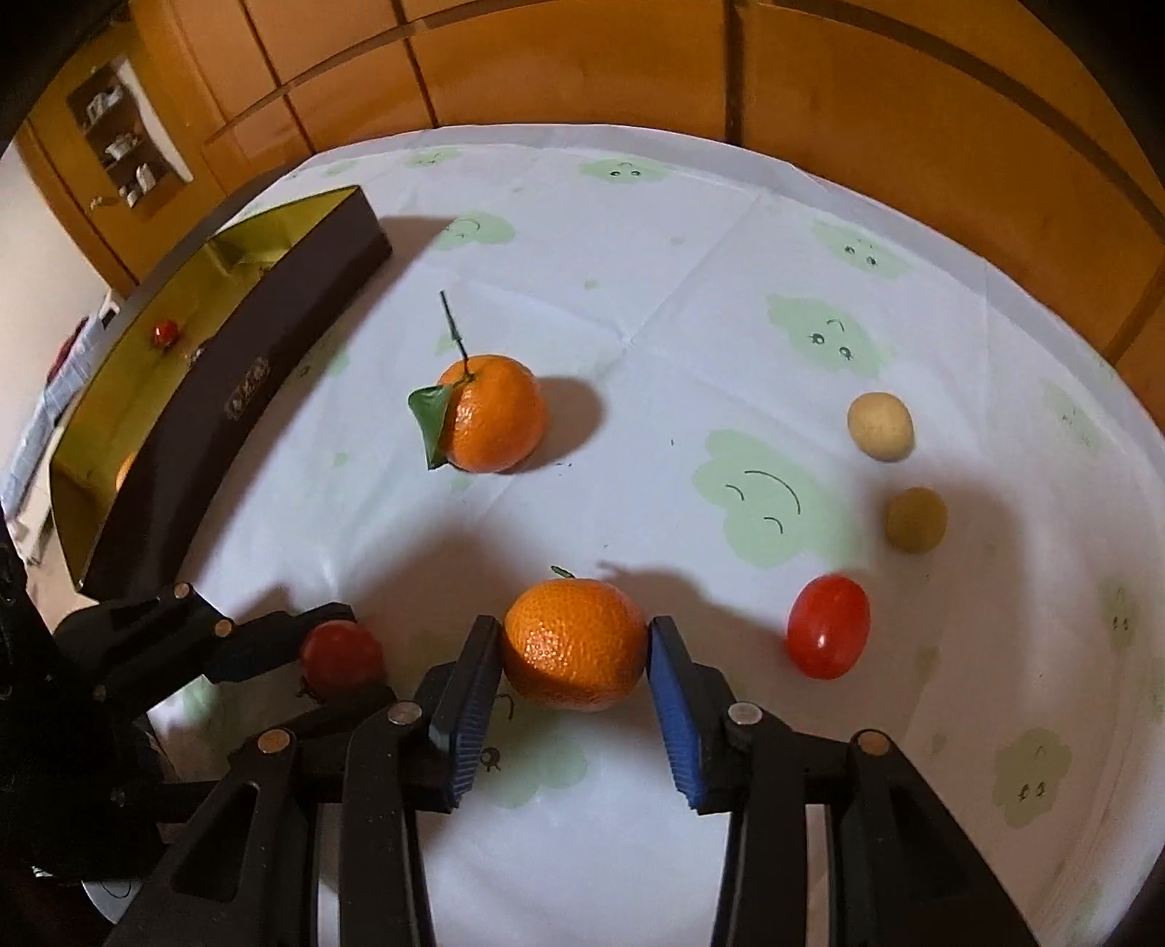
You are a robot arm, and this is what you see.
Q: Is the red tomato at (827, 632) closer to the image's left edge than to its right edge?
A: No
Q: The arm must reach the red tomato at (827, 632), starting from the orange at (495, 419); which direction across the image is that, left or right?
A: Right
